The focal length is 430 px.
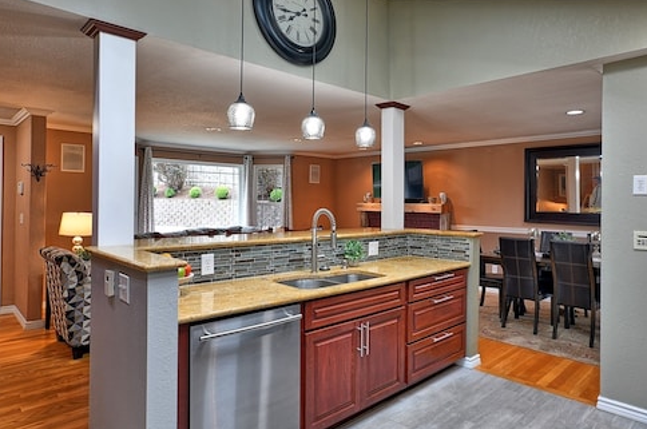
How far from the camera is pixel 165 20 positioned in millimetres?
2471

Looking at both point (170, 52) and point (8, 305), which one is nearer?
point (170, 52)

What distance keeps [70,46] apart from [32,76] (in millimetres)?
1022

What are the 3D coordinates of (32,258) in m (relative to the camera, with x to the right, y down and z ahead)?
(-3.07, 0.46, 4.92)

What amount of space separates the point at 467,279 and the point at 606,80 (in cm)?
176

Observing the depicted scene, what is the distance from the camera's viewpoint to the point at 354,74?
349cm

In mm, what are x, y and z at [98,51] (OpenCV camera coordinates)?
(-1160, -850, 2341)

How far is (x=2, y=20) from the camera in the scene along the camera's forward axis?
2346 mm

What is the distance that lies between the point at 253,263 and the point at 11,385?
208cm

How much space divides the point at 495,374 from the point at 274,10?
312 centimetres

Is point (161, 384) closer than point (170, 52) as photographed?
Yes

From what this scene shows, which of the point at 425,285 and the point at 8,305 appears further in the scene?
the point at 8,305

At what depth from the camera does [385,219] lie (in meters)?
4.02

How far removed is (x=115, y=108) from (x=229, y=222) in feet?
20.3

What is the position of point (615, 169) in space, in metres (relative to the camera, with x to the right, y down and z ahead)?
(1.86, -0.29, 2.59)

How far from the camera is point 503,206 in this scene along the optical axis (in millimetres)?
6286

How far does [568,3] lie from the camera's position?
2.67 metres

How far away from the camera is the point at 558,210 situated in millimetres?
5682

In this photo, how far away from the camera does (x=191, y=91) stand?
3.66m

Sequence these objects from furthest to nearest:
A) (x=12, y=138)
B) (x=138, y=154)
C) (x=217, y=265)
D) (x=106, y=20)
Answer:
1. (x=138, y=154)
2. (x=12, y=138)
3. (x=217, y=265)
4. (x=106, y=20)

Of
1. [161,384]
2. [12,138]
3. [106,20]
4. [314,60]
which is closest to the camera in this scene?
[161,384]

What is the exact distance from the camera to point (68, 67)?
315 cm

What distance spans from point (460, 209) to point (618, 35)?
4.53 m
